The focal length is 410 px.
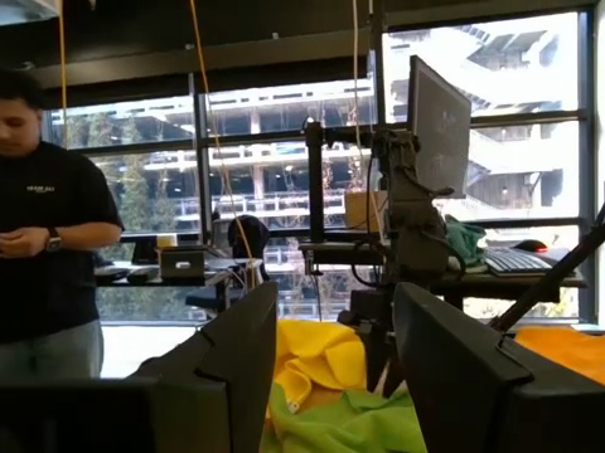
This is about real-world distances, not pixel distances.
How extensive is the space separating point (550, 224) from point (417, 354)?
351.0cm

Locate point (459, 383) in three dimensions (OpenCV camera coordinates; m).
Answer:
(0.027, 0.027, 0.070)

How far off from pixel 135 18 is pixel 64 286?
2.953 meters

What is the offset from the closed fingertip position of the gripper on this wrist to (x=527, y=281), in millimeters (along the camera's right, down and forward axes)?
(536, 113, 876)

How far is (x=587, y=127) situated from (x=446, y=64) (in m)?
1.115

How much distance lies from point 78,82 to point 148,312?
6.968 feet

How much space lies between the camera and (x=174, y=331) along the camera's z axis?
3.605 meters

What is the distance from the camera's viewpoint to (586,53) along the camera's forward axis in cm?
288.7

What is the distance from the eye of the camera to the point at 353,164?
309.3cm

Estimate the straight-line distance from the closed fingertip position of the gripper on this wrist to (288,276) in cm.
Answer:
336.7

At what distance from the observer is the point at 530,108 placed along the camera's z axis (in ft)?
9.926

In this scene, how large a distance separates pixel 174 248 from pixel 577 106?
296.1cm

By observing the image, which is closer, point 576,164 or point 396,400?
point 396,400

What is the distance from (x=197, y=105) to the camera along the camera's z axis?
3.534 m

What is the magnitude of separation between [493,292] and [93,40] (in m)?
3.736

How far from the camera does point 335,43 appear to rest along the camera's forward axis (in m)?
3.085

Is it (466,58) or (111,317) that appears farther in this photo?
(111,317)

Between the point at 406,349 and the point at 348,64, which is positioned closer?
the point at 406,349

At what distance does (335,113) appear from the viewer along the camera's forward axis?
331.2 centimetres

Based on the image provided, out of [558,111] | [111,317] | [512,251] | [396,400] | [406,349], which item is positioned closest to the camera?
[406,349]

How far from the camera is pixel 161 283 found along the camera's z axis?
6.812 ft

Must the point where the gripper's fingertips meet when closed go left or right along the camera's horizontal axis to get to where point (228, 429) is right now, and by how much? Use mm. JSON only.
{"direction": "left", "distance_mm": 21}

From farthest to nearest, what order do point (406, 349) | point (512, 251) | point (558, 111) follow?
point (558, 111)
point (512, 251)
point (406, 349)

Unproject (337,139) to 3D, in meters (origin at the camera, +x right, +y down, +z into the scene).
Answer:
(0.121, -0.309, 1.443)

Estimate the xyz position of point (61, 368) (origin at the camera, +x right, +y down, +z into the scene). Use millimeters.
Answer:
(-713, 419, 1189)

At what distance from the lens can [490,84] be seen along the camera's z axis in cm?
306.0

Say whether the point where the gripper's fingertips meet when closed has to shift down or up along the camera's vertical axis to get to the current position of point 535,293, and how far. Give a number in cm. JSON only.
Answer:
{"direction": "down", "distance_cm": 9.8}
